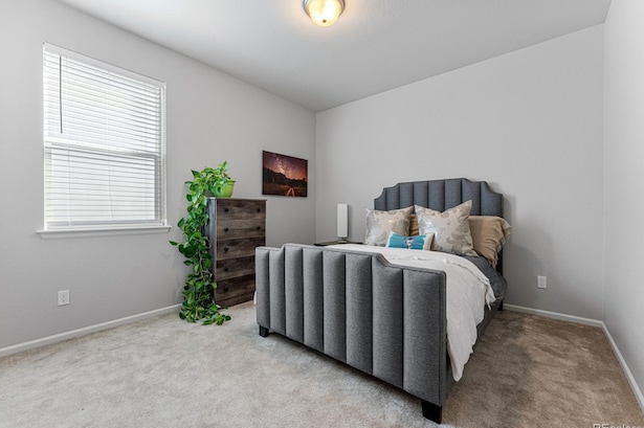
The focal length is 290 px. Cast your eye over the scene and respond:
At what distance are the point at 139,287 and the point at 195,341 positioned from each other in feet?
2.98

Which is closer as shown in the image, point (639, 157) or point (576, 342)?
point (639, 157)

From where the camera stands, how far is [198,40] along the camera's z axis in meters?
2.76

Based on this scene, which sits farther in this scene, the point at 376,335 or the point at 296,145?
the point at 296,145

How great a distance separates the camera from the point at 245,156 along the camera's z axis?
368 cm

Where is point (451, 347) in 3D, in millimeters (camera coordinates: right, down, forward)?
(623, 642, 1370)

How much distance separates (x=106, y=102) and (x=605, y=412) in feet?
13.1

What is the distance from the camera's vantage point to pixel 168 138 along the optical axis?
292 centimetres

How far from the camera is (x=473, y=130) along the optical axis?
3.14 meters

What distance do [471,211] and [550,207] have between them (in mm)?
666

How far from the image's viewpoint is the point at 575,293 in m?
2.59

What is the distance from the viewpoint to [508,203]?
2.93m

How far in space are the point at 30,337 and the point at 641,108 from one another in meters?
4.21

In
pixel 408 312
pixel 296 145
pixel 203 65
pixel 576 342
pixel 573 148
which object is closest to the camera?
pixel 408 312

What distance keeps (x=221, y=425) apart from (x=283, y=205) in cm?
308

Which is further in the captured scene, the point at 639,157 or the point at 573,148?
the point at 573,148

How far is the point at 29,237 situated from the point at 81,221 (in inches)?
12.6

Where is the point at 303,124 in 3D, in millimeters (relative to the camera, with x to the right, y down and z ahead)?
(-290, -1403, 4499)

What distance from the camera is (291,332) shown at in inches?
81.2

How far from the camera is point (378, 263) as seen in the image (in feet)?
5.03

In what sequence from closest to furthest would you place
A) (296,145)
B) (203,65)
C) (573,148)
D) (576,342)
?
1. (576,342)
2. (573,148)
3. (203,65)
4. (296,145)

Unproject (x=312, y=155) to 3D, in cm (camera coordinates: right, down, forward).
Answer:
(-15, -95, 465)

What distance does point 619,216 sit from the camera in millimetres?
1982
